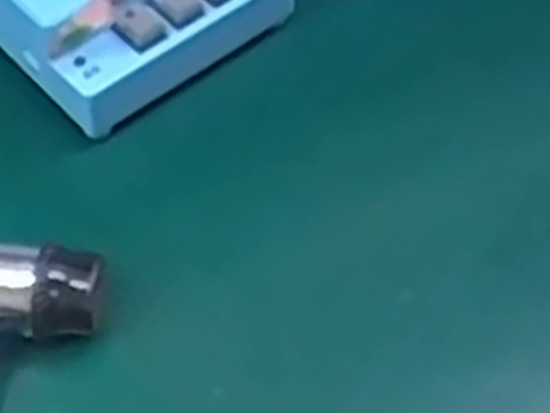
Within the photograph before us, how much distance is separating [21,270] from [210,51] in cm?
12.3

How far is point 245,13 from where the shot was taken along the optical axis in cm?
43.9

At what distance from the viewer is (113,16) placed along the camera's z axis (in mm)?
410

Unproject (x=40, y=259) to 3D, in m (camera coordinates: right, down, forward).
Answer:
(-0.074, 0.017, 0.367)

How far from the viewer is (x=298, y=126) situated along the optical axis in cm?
53.3

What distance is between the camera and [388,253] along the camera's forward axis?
569mm

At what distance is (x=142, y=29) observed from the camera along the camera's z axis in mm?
418

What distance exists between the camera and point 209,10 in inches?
16.79

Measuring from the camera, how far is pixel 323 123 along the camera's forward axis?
0.528 m

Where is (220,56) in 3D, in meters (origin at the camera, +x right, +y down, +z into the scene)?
(-0.021, -0.058, 0.447)

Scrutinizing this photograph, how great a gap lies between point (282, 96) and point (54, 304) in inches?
7.69

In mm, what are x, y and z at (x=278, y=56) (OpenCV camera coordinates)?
(2, -66, 508)

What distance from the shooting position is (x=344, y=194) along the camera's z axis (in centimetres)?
55.3

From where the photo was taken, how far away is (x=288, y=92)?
1.708 feet
